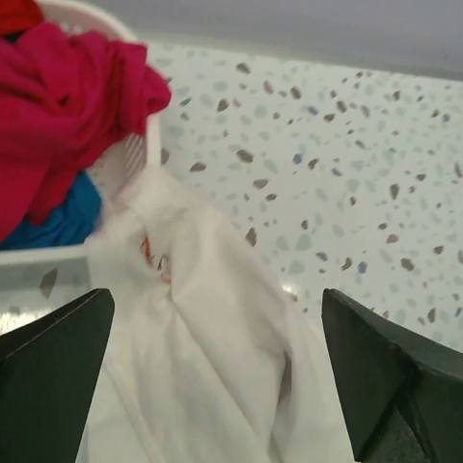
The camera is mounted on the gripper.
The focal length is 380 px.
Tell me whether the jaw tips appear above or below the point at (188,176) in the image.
below
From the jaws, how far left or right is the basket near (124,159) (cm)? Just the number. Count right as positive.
-10.7
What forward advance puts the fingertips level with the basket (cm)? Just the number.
23.9
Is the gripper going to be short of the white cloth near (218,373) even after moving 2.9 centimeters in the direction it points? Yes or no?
yes
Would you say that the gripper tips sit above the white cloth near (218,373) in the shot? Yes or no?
yes
